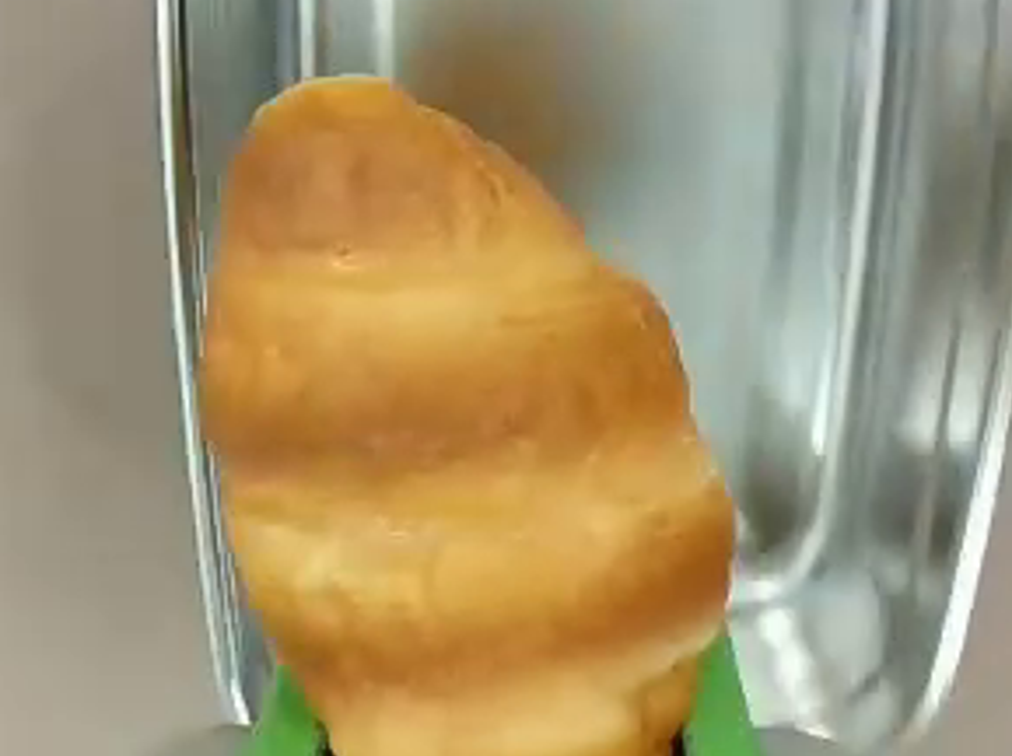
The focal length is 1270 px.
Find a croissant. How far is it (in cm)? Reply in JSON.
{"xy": [474, 498], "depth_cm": 10.2}
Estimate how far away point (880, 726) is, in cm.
21.4
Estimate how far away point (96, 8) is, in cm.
22.1
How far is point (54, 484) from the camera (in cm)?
25.4
